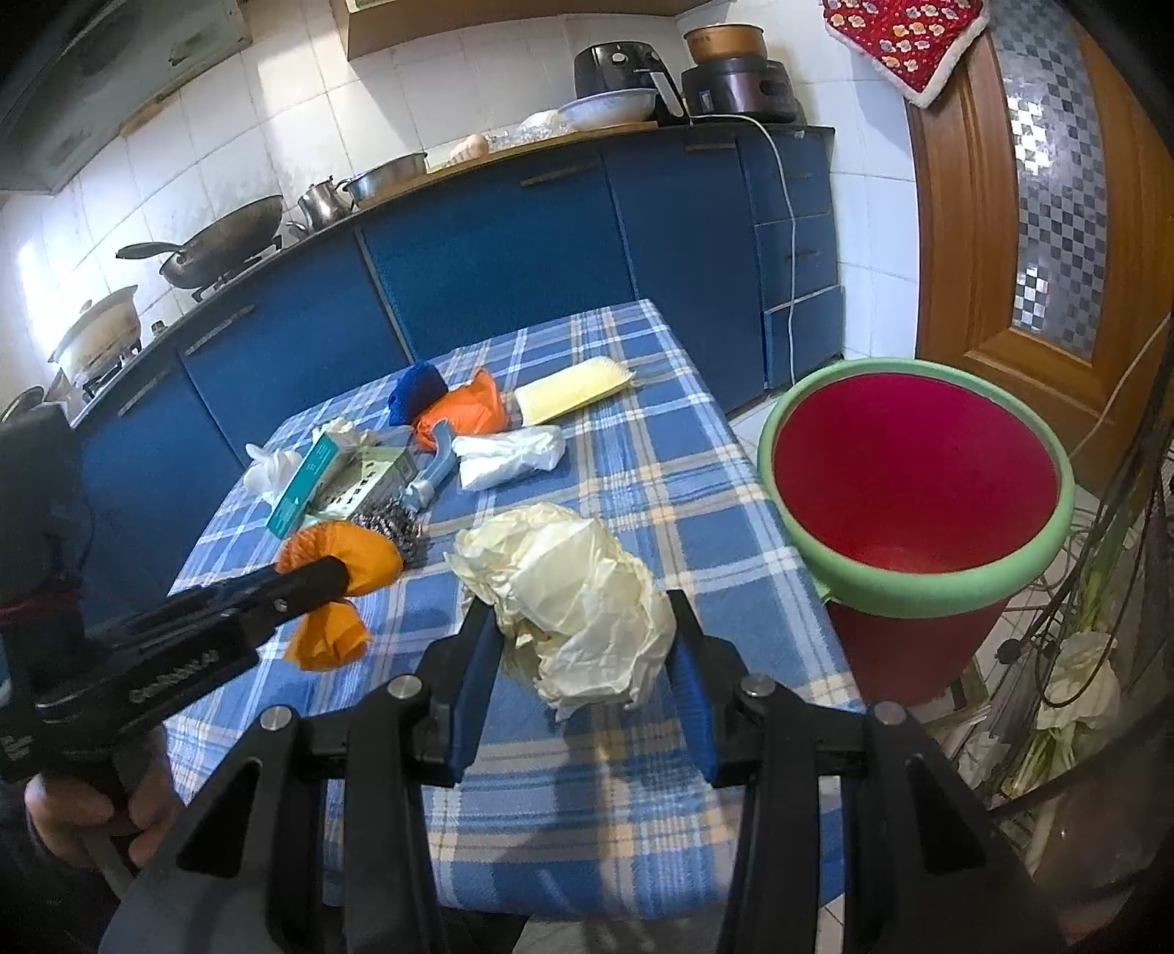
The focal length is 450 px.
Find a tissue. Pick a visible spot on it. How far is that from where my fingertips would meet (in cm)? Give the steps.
Where the fingertips would meet: pixel (585, 609), depth: about 12.9 cm
Tissue: pixel (585, 617), depth: about 9.8 cm
Ahead = object depth - fingertip depth = 9.8 - 12.9 = -3.1 cm
Right of the fingertips: about 0.0 cm
Down from the fingertips: about -0.7 cm
Distance = sqrt(ahead^2 + right^2 + down^2) = sqrt((-3.1)^2 + 0.0^2 + (-0.7)^2) = 3.2 cm
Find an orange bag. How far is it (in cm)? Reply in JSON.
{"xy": [475, 409], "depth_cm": 33.5}
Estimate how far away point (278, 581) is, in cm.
14.0
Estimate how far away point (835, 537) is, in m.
0.432
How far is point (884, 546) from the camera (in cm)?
42.1
